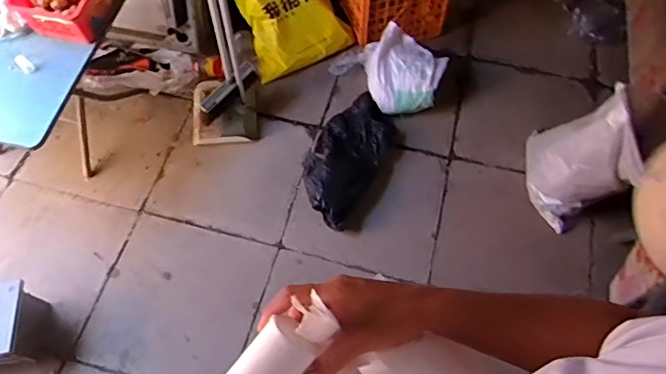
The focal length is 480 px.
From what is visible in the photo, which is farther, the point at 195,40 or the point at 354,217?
the point at 195,40

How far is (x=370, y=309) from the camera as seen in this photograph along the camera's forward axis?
44.4 centimetres

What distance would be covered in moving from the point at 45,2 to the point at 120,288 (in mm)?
924

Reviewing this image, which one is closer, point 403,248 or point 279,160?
point 403,248

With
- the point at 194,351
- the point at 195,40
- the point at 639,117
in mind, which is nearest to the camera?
the point at 639,117

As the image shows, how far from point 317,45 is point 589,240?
4.293ft

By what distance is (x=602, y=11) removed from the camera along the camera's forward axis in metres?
2.433

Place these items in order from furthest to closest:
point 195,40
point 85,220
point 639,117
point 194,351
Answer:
1. point 195,40
2. point 85,220
3. point 194,351
4. point 639,117

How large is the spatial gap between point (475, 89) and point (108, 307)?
163.6 cm

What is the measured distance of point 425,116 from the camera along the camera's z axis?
1961 mm

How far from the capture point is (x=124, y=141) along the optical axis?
1911 millimetres

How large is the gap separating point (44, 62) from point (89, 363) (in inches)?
36.96

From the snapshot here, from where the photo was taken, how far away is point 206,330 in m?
1.577

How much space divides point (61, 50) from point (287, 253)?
949 millimetres

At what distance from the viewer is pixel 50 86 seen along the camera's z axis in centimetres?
144.6

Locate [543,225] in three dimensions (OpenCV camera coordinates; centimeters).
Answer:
(75.5, 13.8, 173.3)

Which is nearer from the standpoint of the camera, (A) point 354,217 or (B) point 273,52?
(A) point 354,217

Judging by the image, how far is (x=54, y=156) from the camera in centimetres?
186.1

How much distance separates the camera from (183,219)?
1.794 m

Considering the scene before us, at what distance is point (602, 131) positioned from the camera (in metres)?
1.392

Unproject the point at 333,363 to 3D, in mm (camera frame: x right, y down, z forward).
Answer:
(1, 159, 437)

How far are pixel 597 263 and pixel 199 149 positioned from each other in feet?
4.897

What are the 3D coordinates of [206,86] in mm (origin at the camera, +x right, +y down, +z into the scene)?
(-516, -410, 1972)
